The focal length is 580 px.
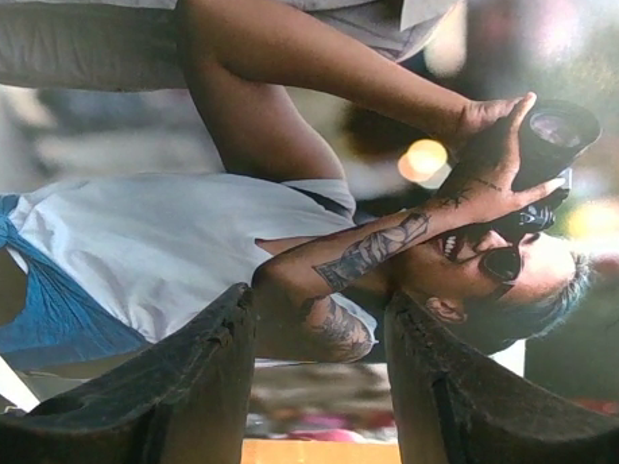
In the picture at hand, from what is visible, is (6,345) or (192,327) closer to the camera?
(192,327)

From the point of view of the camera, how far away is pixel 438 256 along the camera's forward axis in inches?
5.25

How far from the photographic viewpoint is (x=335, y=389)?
0.177 meters

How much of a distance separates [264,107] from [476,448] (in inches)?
2.99

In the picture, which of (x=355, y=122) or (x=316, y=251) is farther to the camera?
(x=316, y=251)

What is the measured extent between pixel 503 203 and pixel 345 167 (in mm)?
33

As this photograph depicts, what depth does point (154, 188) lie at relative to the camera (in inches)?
5.23

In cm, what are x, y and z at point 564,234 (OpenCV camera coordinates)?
(5.4, 0.0, 12.2)

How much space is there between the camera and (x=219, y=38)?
0.105 meters

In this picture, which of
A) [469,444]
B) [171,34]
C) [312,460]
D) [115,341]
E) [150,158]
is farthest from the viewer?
[312,460]

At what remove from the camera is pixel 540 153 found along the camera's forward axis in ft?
0.361

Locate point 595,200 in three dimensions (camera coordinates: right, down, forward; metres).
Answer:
(0.057, -0.006, 0.115)

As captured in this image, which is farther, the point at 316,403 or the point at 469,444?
the point at 316,403

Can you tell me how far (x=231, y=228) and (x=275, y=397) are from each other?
0.072 m

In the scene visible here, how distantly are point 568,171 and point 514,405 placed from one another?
0.057 m

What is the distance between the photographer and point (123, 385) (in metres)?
0.083

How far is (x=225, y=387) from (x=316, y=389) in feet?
0.253

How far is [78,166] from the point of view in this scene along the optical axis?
13.2 cm

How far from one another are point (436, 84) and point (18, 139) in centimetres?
9.1

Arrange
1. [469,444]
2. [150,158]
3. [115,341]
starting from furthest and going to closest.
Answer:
[115,341], [150,158], [469,444]

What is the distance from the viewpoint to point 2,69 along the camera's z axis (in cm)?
11.7

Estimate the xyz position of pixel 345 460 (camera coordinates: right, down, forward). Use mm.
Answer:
(13, 81, 207)

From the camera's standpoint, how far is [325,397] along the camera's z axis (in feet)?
0.594
